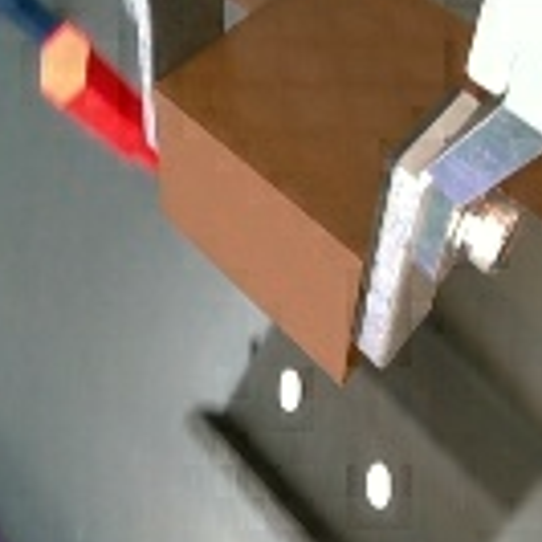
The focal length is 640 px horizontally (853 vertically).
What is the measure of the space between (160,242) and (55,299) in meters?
0.066

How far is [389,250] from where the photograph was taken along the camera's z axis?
0.124 meters

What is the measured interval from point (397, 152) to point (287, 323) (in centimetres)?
5.5

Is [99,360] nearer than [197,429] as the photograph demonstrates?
No

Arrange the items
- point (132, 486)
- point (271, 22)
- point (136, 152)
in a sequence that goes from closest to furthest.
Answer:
point (271, 22) → point (136, 152) → point (132, 486)

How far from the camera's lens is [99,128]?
259 millimetres

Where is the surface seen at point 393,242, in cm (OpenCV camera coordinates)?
(2.3, -0.4, 12.2)

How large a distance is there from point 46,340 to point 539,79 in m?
0.295

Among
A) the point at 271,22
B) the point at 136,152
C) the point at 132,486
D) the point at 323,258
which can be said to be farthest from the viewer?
the point at 132,486

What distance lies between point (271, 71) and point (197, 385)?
0.173 m

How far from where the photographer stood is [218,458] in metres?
0.258

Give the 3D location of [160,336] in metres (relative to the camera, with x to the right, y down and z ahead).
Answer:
(-0.056, 0.025, 0.324)

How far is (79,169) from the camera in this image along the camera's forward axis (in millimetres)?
348

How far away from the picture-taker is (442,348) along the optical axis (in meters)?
0.251

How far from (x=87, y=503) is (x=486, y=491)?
19.5 centimetres

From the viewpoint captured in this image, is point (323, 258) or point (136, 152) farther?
point (136, 152)

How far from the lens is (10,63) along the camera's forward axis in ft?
1.211

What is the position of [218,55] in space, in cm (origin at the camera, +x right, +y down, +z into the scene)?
(-1.4, -4.2, 16.9)

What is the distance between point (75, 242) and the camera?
0.343 metres

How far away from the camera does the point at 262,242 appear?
0.505ft

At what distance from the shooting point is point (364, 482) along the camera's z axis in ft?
0.925

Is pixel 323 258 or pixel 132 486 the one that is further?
pixel 132 486

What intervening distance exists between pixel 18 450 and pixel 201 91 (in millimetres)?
239
